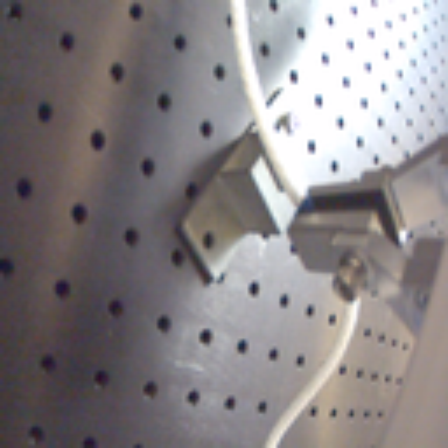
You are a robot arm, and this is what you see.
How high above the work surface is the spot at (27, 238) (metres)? It's 0.000 m up.
